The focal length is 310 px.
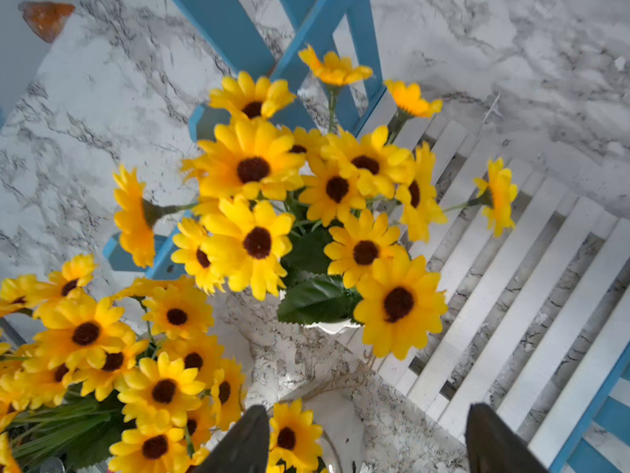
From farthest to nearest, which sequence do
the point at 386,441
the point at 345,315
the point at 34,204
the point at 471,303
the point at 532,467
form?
1. the point at 34,204
2. the point at 386,441
3. the point at 471,303
4. the point at 345,315
5. the point at 532,467

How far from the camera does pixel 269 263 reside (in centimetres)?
11.7

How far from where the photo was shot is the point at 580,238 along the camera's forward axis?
8.62 inches

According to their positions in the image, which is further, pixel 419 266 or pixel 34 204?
pixel 34 204

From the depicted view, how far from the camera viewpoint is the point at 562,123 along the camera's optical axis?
0.250 meters

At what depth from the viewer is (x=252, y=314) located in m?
0.319

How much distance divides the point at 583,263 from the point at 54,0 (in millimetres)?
708

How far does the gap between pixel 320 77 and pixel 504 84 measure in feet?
0.743

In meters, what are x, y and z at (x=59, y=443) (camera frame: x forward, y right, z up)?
(0.217, -0.160, -0.123)

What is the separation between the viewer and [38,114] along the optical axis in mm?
449

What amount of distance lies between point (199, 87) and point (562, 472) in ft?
1.614

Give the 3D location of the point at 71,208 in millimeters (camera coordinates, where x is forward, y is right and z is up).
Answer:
(411, -281, 30)

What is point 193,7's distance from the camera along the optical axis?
0.131 meters

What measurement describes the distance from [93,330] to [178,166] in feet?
0.737

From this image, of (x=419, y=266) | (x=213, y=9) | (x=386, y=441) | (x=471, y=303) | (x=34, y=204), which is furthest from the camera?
(x=34, y=204)

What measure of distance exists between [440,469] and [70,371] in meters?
0.270

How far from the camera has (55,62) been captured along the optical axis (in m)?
0.452

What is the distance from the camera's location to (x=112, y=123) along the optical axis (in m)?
0.409

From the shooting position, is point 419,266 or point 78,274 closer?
point 419,266

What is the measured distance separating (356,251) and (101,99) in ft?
1.384

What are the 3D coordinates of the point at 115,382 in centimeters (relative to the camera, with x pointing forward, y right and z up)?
(19.6, -11.4, -8.0)

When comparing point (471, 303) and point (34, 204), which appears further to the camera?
point (34, 204)

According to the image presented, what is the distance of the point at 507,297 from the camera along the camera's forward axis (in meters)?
0.238
